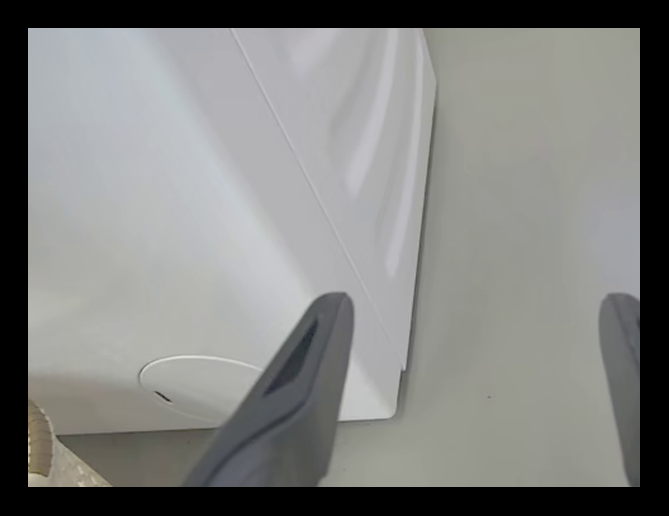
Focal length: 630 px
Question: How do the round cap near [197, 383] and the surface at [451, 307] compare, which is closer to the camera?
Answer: round cap near [197, 383]

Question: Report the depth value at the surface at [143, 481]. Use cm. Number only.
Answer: 52.7

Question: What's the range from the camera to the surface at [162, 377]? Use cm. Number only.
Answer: 44.6

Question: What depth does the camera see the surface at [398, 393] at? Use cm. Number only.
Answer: 48.5

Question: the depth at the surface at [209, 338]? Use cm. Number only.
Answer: 39.2

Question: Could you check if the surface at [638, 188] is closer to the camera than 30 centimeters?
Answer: No

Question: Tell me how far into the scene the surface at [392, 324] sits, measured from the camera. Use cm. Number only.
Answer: 46.0

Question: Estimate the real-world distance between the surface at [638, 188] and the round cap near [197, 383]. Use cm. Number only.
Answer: 39.1

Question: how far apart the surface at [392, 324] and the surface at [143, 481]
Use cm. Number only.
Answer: 23.4

